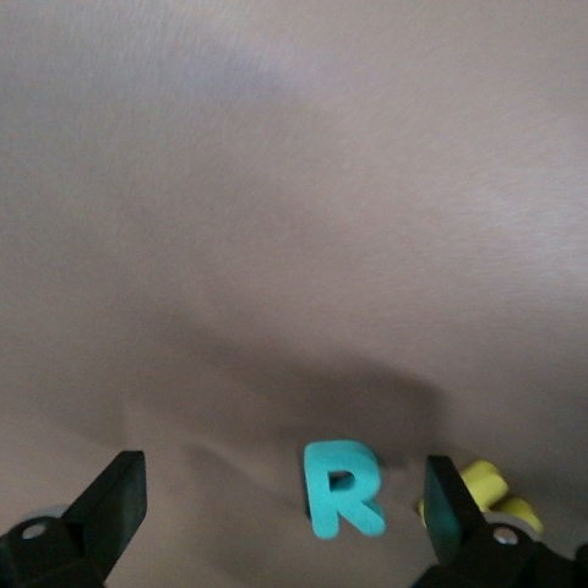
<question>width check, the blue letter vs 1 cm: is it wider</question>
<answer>yes</answer>
